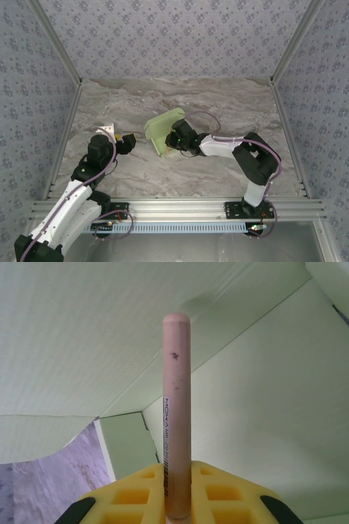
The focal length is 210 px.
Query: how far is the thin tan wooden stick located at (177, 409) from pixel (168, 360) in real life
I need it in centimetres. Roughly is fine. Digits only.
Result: 2
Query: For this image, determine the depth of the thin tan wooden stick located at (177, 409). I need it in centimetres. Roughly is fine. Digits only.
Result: 8
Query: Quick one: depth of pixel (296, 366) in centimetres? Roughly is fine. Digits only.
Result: 11
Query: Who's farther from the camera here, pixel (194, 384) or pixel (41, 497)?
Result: pixel (41, 497)
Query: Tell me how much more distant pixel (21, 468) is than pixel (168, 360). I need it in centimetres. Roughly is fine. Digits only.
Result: 34
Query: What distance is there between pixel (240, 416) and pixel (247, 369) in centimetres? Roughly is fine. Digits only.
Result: 3
